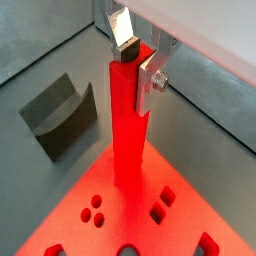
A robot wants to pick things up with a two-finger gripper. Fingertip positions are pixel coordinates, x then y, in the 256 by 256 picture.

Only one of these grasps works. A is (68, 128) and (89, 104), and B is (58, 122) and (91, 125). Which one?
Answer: B

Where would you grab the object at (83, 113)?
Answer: [[69, 107], [90, 124]]

